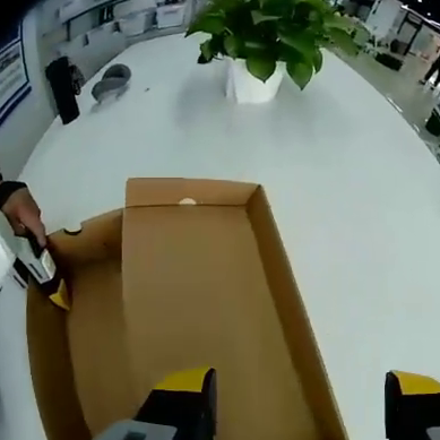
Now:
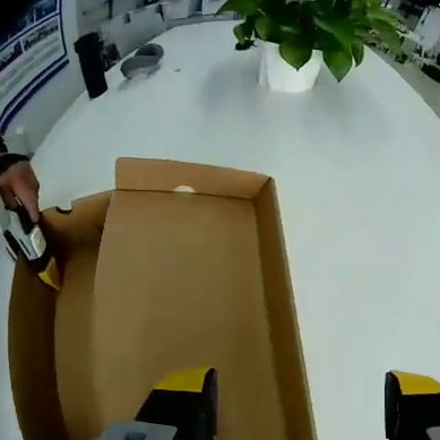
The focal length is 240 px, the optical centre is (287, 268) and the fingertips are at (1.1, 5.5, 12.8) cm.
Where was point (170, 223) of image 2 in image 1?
[181, 232]
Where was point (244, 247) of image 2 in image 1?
[245, 246]
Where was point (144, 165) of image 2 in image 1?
[152, 183]
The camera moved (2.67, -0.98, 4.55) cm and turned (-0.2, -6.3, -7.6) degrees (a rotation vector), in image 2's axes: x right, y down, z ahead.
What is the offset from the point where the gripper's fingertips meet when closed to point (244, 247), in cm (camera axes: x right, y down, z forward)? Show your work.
Match in image 1: (245, 246)
Lens distortion: small
Corrected for the turn = (245, 246) rotated by (0.2, 6.3, 7.6) degrees = (275, 242)
Shift in x = 275 − 244 = 31 px
Pixels from centre = 275 − 287 = -12 px
Depth = (focal length × move right − pixels from centre × move ahead) / shift = (240 × 2.67 − (-12) × 4.55) / 31 = (640.8 − (-54.6)) / 31 = 695.4 / 31 = 22.4 cm
Right of the camera = (x − centre x) × depth / focal length = (244 − 287) × 22.4 / 240 = -4.0 cm
Down from the camera = (y − centre y) × depth / focal length = (247 − 268) × 22.4 / 240 = -2.0 cm
From the fingertips = (right, down, depth) − fingertips = (-4.0, -2.0, 22.4) − (1.1, 5.5, 12.8) = (-5.1, -7.5, 9.6) cm
If I closed now, would that point be between the fingertips? no
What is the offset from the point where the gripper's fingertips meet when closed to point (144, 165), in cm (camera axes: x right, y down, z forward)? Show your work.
Match in image 1: (152, 183)
Lens distortion: too large to triangulate
Depth by eye ≈ 17.3 cm
Right of the camera ≈ -12.9 cm
Down from the camera ≈ -9.3 cm
From the fingertips = (right, down, depth) − fingertips = (-12.9, -9.3, 17.3) − (1.1, 5.5, 12.8) = (-14.0, -14.8, 4.5) cm
If I closed now, would that point be between the fingertips? no
